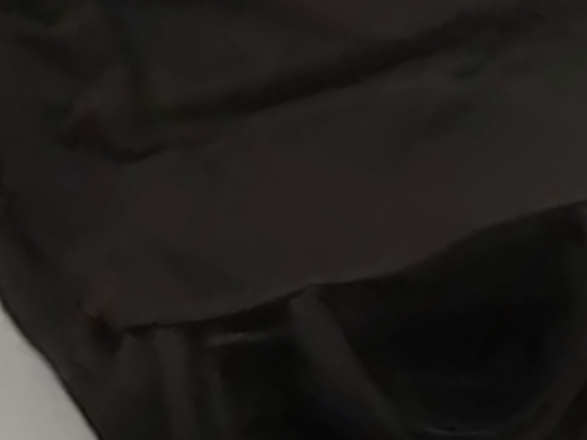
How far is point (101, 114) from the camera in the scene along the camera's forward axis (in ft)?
1.65

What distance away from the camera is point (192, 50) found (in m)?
0.51

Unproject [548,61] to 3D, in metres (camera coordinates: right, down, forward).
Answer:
(0.134, -0.083, 0.543)

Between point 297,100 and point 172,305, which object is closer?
point 172,305

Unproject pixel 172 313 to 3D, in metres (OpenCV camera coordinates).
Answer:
(-0.058, 0.045, 0.469)

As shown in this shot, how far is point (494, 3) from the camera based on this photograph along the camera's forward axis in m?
0.54

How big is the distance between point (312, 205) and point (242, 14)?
10.4cm

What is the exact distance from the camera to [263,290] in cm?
47.0

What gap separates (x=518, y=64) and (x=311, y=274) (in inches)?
6.66

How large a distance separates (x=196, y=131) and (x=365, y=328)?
0.13 meters

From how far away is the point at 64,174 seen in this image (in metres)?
0.51

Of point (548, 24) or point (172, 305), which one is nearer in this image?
point (172, 305)

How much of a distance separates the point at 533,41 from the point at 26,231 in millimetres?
299

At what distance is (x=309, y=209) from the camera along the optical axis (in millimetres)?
498

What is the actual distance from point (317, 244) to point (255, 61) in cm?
10.3

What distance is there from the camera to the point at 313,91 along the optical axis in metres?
0.53

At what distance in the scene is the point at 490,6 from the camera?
54.3 centimetres

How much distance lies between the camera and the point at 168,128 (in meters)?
0.50

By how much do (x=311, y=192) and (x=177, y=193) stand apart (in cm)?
6.8

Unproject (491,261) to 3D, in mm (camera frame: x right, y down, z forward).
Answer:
(96, 21, 492)
